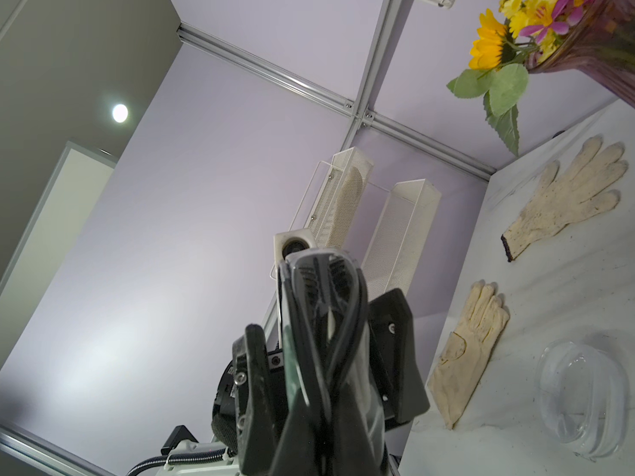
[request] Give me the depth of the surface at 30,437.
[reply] approx. 69.5 centimeters
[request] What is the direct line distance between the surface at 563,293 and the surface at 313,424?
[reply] approx. 48.3 centimeters
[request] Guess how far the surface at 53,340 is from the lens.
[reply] approx. 72.4 centimeters
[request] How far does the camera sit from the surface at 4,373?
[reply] approx. 71.4 centimeters
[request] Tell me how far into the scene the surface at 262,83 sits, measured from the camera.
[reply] approx. 82.5 centimeters
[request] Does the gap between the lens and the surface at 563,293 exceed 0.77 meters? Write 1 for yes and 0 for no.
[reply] 0
